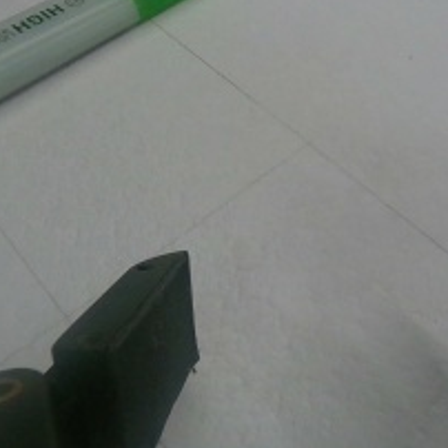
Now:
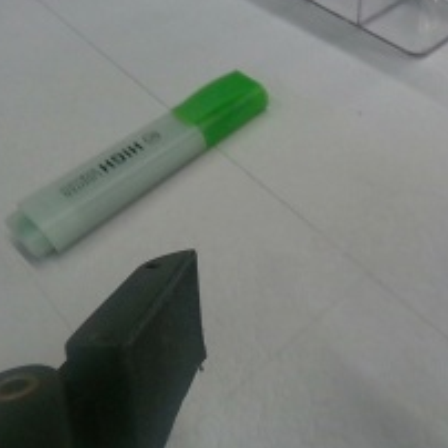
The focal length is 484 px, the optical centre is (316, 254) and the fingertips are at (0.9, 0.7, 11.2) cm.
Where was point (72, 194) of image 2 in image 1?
out of view
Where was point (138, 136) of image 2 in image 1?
out of view
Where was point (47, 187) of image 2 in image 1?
out of view
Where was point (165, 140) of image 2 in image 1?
[89, 4]
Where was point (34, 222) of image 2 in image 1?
out of view
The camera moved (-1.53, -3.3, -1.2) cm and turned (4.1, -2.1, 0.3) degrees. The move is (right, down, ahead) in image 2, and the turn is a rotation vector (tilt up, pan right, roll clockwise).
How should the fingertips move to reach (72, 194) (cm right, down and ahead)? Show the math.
In image 1: out of view, so can't triangulate
Depth by eye ≈ 18.4 cm
Right of the camera = (x − centre x) × depth / focal length = (72 − 316) × 18.4 / 484 = -9.3 cm
Down from the camera = (y − centre y) × depth / focal length = (194 − 254) × 18.4 / 484 = -2.3 cm
From the fingertips = (right, down, depth) − fingertips = (-9.3, -2.3, 18.4) − (0.9, 0.7, 11.2) = (-10.2, -3.0, 7.2) cm
Would closing now pinch that exact spot? no
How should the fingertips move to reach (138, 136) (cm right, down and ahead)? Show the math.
In image 1: out of view, so can't triangulate
Depth by eye ≈ 20.3 cm
Right of the camera = (x − centre x) × depth / focal length = (138 − 316) × 20.3 / 484 = -7.5 cm
Down from the camera = (y − centre y) × depth / focal length = (136 − 254) × 20.3 / 484 = -4.9 cm
From the fingertips = (right, down, depth) − fingertips = (-7.5, -4.9, 20.3) − (0.9, 0.7, 11.2) = (-8.4, -5.6, 9.1) cm
Would closing now pinch that exact spot? no
